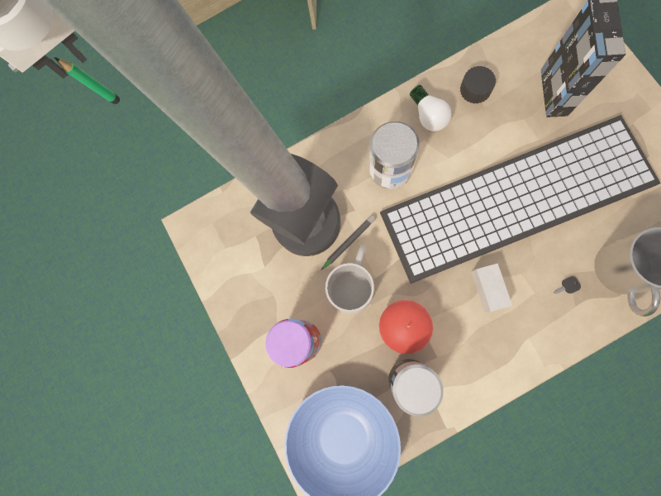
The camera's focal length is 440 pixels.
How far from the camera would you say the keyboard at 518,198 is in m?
Approx. 0.718 m

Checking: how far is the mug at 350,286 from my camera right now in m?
Approx. 0.727 m

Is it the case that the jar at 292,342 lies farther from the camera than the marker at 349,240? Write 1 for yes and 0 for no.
0

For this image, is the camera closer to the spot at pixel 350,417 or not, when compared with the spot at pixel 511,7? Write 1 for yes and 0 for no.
1

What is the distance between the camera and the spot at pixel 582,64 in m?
Approx. 0.630 m

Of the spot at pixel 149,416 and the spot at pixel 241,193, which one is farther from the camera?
The spot at pixel 149,416

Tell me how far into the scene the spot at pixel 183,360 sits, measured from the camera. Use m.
Approx. 1.492 m

